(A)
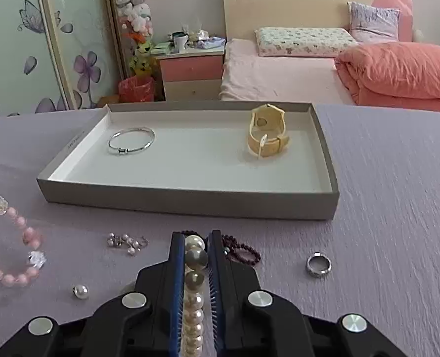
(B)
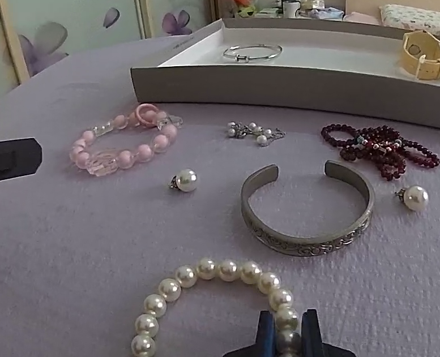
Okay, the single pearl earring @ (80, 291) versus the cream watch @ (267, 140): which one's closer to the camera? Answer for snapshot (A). single pearl earring
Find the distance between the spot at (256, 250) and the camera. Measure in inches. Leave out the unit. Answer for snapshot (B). 6.1
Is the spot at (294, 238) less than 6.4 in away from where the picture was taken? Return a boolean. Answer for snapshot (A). False
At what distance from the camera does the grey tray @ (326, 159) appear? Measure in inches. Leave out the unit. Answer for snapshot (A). 12.7
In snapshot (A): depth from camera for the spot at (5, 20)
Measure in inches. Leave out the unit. 39.5
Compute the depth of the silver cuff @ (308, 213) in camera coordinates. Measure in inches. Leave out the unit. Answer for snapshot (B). 6.7
